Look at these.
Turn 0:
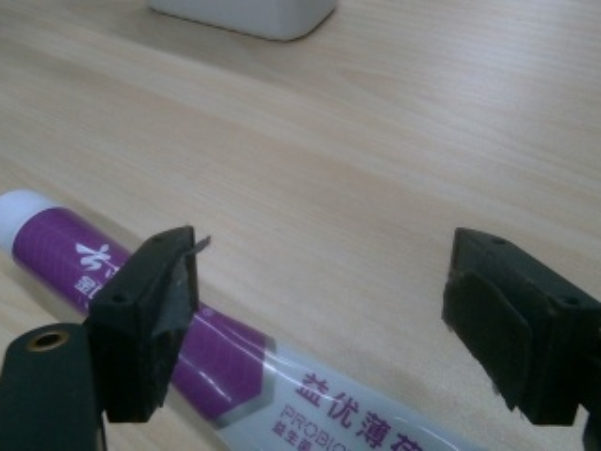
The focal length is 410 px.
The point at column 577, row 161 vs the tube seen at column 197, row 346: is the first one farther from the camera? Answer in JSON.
{"estimate": true}
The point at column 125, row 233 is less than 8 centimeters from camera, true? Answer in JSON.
{"estimate": false}
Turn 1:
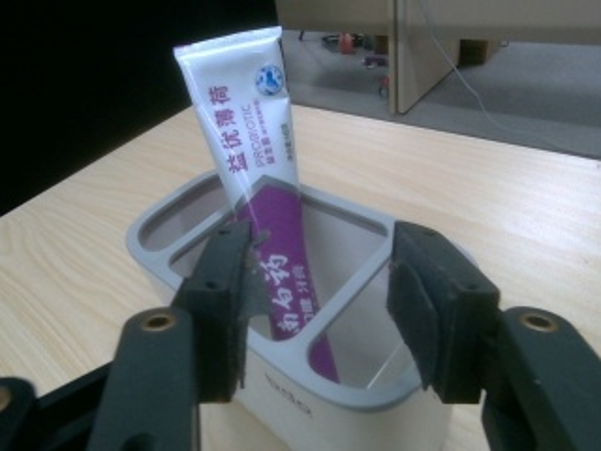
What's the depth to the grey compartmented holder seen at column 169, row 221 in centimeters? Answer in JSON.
{"estimate_cm": 20.3}
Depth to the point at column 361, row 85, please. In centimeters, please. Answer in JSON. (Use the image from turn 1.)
{"estimate_cm": 202.2}
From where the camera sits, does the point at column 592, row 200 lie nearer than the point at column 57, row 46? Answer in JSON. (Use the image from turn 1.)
{"estimate": true}
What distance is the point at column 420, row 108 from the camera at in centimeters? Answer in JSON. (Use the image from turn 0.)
{"estimate_cm": 22.0}
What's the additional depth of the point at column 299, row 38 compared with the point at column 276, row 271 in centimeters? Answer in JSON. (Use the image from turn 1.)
{"estimate_cm": 253.0}
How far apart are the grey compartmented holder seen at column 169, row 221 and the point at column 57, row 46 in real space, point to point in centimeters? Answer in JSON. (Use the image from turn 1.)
{"estimate_cm": 44.2}
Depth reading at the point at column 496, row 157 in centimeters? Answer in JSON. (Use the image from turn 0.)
{"estimate_cm": 19.7}
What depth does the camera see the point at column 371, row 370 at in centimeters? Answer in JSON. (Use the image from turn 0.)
{"estimate_cm": 14.4}
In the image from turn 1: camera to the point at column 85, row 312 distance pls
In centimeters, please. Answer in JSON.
{"estimate_cm": 31.4}
